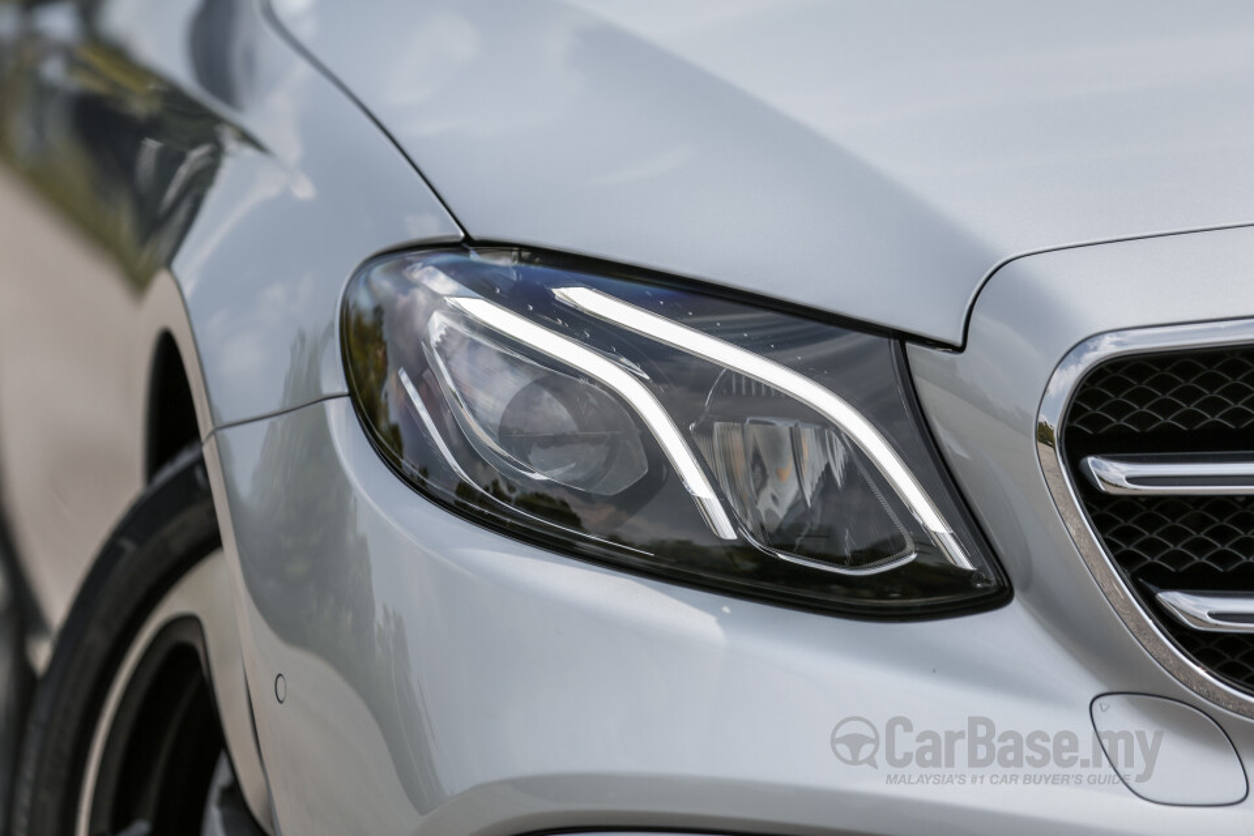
How far into the scene is the headlight lens seen at (662,433), counting from the camera?
A) 10.40 m B) 2.73 m C) 1.40 m D) 5.33 m
C
Taking depth into account, what's the distance between the headlight lens seen at (662,433) and the led daytime running light strip seen at (787,385)?
A) 0.06 m B) 0.10 m
B
